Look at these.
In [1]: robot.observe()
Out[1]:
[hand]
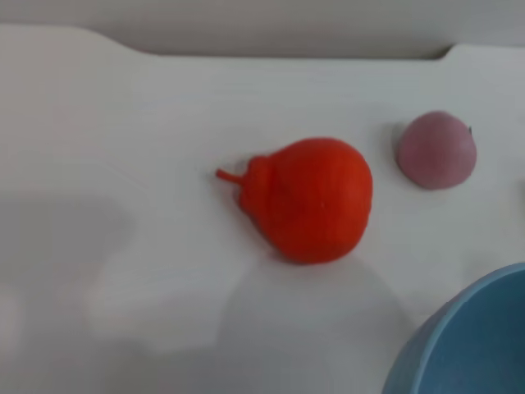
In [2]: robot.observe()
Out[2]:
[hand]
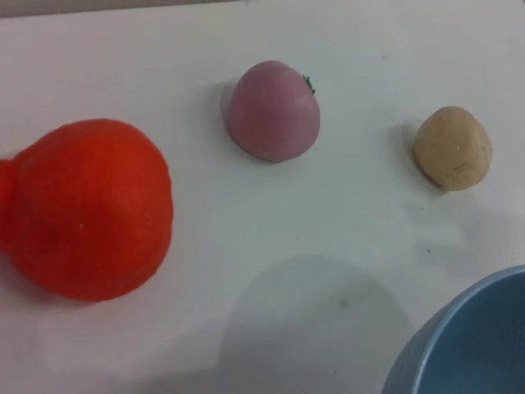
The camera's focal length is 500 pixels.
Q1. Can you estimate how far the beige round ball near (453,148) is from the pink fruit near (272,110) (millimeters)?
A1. ~157 millimeters

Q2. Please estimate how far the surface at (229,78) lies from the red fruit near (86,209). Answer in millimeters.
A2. ~182 millimeters

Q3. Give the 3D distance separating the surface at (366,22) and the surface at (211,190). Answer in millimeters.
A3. ~263 millimeters

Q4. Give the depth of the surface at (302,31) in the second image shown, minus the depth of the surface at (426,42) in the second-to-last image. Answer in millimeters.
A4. -95 millimeters

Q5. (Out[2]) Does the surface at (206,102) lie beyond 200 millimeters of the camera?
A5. Yep

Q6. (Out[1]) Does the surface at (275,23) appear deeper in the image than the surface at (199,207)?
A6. Yep

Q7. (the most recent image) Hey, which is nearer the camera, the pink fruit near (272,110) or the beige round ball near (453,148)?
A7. The pink fruit

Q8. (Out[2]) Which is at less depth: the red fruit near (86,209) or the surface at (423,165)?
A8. The red fruit near (86,209)

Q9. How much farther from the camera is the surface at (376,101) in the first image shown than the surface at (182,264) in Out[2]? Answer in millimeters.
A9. 174 millimeters

